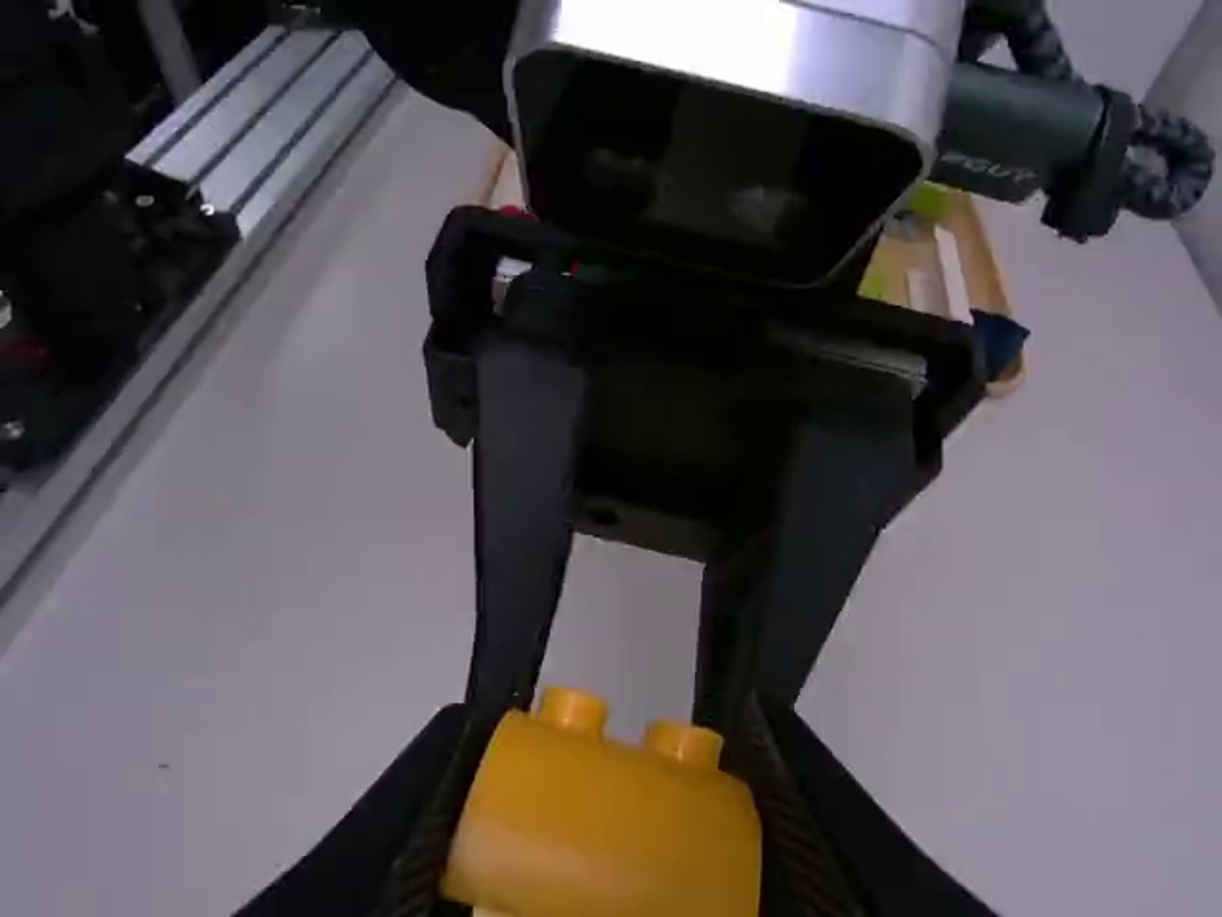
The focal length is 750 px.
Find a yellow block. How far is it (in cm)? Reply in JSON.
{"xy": [600, 822], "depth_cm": 7.9}
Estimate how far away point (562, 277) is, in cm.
13.1
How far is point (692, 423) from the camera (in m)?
0.138
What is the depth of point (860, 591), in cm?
38.1
